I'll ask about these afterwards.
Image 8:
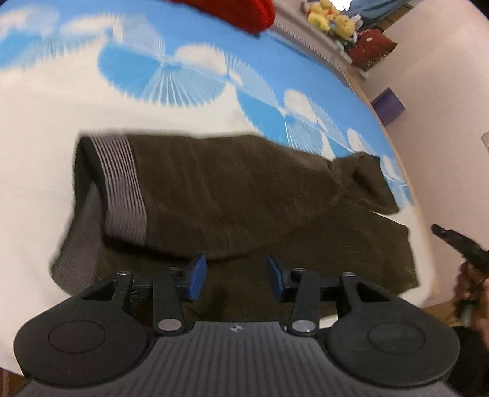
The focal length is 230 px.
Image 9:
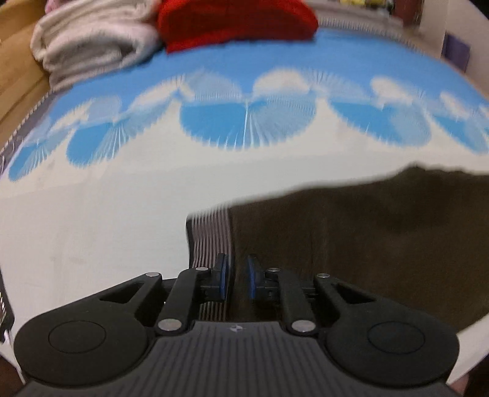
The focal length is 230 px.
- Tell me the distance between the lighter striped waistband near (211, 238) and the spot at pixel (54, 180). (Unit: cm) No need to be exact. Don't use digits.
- thirty-seven centimetres
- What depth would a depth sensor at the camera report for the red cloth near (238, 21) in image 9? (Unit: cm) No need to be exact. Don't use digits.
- fifty-nine centimetres
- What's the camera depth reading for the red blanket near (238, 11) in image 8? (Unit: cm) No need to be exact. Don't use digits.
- sixty centimetres
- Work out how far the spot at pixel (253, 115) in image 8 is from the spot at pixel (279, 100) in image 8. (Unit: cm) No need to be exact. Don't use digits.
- fourteen centimetres
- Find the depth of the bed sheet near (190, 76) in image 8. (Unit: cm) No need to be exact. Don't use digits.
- thirty-seven centimetres
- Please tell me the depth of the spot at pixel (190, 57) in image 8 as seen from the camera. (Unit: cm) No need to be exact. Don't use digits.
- forty centimetres
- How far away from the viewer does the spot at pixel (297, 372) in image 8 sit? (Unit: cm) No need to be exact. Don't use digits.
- four centimetres
